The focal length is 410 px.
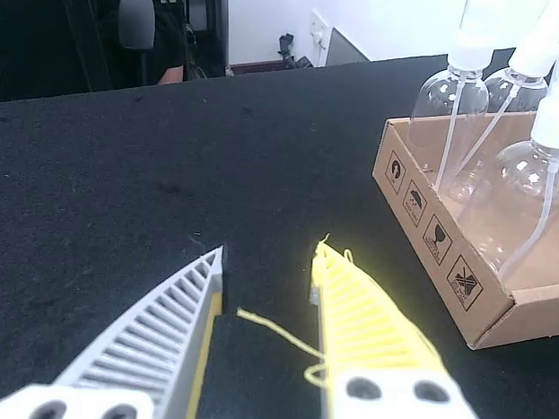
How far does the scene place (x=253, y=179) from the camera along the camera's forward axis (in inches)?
11.46

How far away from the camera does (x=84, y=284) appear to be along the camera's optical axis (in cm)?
22.1

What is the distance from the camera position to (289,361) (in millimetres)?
201

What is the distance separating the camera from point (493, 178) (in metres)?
0.202

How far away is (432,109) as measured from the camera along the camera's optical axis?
0.770ft

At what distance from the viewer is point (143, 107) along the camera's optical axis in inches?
13.75

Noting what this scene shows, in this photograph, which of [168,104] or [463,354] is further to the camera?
[168,104]

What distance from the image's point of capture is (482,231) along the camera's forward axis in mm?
221

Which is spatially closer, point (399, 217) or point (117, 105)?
point (399, 217)

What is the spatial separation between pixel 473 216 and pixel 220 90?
251 millimetres

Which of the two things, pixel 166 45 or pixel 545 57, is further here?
pixel 166 45

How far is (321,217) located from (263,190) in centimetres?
4.6

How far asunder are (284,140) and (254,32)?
1213 mm

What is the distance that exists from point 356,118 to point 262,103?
0.085 meters

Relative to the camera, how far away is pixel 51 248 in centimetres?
23.7

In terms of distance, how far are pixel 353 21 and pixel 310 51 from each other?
248 mm

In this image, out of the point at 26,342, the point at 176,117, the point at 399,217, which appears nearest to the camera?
the point at 26,342

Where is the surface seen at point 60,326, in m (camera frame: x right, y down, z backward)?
(-0.109, 0.058, -0.204)

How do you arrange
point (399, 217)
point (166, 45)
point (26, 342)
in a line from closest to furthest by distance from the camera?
point (26, 342), point (399, 217), point (166, 45)

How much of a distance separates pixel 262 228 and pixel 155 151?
112mm

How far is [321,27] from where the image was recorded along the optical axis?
1.243 m

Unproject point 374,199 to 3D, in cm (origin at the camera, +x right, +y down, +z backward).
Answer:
(6.5, -0.7, -28.2)

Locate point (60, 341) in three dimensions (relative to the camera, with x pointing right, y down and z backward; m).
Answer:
(-0.106, 0.064, -0.198)
